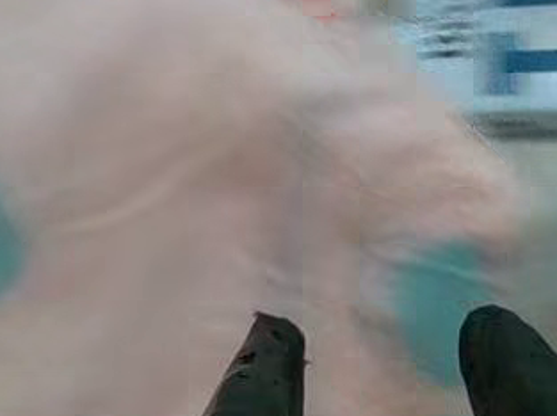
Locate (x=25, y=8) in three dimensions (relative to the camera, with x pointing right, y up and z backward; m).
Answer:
(-0.042, 0.033, -0.123)

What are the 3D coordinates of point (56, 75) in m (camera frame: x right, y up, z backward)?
(-0.037, 0.022, -0.123)

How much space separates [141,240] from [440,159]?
0.176 ft

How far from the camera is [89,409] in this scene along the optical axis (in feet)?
0.399

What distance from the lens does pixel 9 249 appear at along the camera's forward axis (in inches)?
4.83

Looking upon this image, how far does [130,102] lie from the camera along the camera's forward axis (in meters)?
0.124

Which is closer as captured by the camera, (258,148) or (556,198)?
(258,148)

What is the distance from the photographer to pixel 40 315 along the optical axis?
0.121m

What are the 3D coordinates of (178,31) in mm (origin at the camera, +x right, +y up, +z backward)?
(-17, 30, -127)

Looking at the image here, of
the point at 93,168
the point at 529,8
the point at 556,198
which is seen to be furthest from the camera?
the point at 529,8

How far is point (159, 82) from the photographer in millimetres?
125

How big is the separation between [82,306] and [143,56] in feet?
0.143

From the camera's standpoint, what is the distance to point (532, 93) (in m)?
0.223

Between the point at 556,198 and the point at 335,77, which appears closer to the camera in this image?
the point at 335,77

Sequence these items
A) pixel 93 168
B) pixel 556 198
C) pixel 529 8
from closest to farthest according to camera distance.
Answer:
pixel 93 168 < pixel 556 198 < pixel 529 8

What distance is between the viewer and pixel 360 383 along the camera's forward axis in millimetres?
127

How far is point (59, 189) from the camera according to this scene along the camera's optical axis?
122 millimetres

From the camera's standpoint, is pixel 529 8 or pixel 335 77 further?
pixel 529 8

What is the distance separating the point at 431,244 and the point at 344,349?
0.95 inches

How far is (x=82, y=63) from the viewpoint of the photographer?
0.407 ft

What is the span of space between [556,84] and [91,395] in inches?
6.68

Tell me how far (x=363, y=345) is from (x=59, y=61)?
71 millimetres

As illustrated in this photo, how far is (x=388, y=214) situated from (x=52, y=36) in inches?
2.51
